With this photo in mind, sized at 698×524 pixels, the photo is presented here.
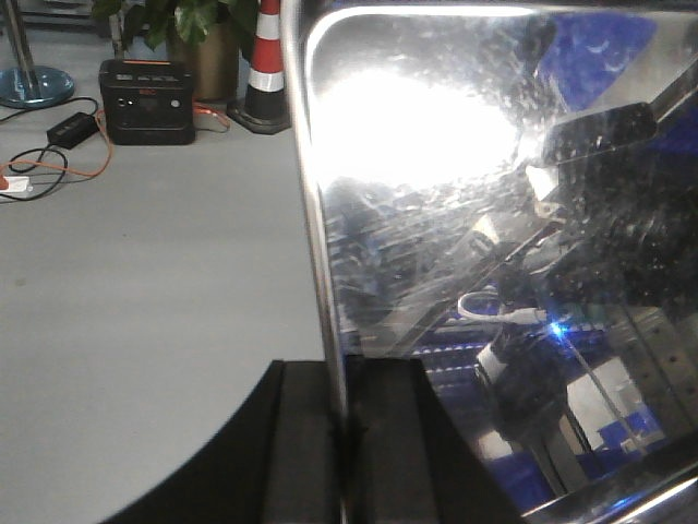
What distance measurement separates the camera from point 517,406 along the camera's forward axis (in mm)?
194

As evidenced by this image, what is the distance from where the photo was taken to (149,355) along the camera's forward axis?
1424 mm

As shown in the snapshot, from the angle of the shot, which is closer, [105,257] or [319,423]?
[319,423]

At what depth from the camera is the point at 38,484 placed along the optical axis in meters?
1.206

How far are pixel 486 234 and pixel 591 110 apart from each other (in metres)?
0.045

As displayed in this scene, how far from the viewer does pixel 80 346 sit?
1.407 metres

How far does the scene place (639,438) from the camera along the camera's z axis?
0.207 meters

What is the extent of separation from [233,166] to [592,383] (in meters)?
1.807

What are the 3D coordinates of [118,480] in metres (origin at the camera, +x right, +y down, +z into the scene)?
(-0.478, 0.532, 1.193)

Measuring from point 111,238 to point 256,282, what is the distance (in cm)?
45.4

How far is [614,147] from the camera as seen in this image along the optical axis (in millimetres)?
154

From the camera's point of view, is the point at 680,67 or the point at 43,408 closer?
the point at 680,67

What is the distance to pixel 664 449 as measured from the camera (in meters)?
0.211

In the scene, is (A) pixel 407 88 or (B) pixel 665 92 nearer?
(A) pixel 407 88

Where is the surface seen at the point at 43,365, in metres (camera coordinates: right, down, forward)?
(-0.738, 0.317, 1.368)

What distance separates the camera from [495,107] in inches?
5.25

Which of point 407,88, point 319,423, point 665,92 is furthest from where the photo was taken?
point 665,92

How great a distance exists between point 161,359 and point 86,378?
184 mm

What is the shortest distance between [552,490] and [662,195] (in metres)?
0.117

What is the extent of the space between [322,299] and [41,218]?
1728 millimetres

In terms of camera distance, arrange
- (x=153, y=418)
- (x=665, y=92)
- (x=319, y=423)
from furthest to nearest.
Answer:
(x=153, y=418) > (x=665, y=92) > (x=319, y=423)

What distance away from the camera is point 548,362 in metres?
0.182

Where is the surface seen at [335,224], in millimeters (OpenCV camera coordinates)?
(0, -3, 121)
